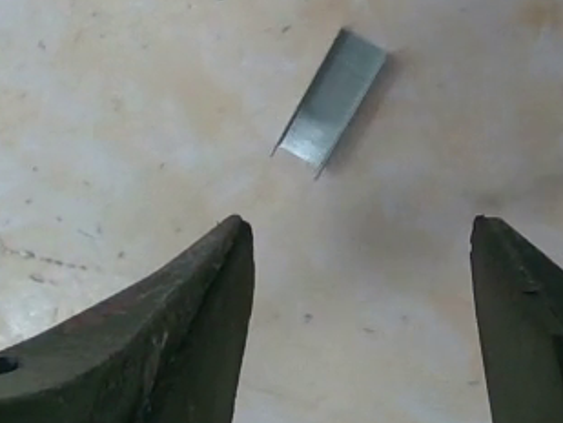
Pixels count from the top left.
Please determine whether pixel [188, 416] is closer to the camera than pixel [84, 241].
Yes.
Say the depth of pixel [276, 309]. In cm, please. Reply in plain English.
From where the picture was taken, pixel [276, 309] is about 20.5 cm away.
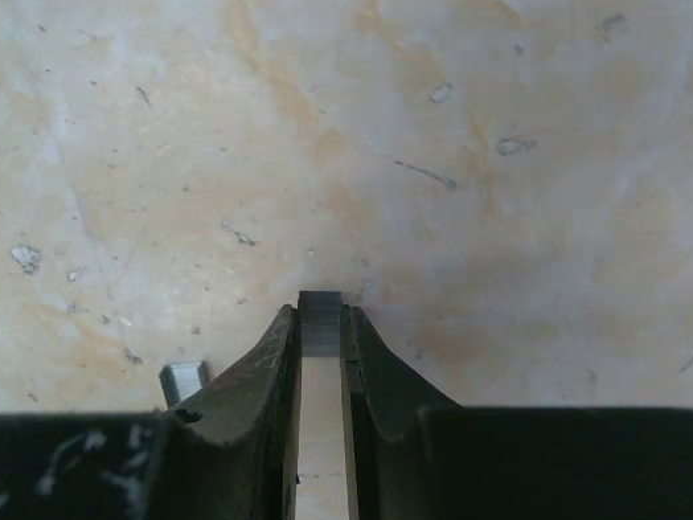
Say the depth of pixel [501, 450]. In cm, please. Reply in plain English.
From where the picture was taken, pixel [501, 450] is about 3.3 cm away.
